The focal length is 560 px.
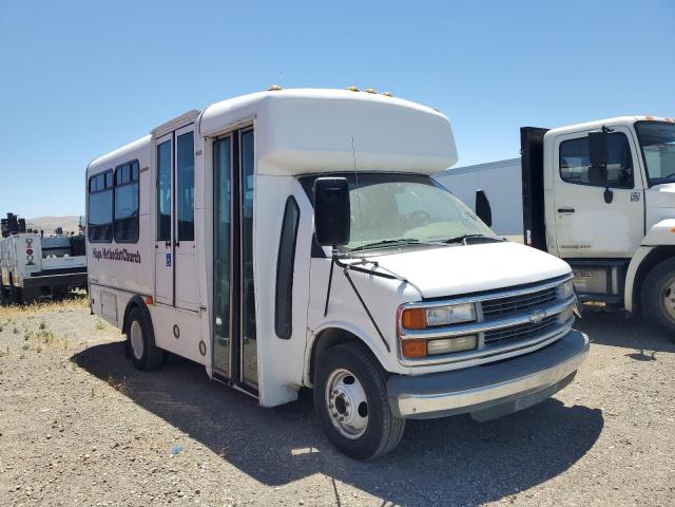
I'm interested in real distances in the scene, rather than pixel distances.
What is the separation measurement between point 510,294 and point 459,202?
5.52 feet

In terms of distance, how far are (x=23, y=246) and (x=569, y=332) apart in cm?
1444

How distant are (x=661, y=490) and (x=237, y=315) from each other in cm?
353

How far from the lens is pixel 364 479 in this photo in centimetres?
385

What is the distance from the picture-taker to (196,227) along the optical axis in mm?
5672

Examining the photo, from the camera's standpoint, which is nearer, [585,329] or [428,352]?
[428,352]

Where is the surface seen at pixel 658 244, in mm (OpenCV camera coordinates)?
(4016, -112, 7043)

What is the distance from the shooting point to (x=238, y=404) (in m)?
5.66

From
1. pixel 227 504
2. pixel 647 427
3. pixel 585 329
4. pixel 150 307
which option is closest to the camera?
pixel 227 504

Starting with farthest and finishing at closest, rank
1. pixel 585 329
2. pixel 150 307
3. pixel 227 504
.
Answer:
pixel 585 329 → pixel 150 307 → pixel 227 504

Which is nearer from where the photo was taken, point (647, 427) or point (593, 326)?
point (647, 427)

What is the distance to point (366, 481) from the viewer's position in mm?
3822

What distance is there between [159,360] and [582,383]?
194 inches

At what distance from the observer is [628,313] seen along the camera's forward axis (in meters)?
7.68

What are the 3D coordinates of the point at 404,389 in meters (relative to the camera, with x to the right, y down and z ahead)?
(0.43, 0.87, 3.62)

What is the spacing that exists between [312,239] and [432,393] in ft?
5.12

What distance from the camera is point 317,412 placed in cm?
441

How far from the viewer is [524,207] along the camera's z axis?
8.54m

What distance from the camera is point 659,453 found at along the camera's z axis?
13.4 ft

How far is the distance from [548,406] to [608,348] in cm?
245

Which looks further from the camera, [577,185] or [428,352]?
[577,185]

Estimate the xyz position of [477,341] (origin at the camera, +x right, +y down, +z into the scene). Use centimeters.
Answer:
(94, 59, 379)

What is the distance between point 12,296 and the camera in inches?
626
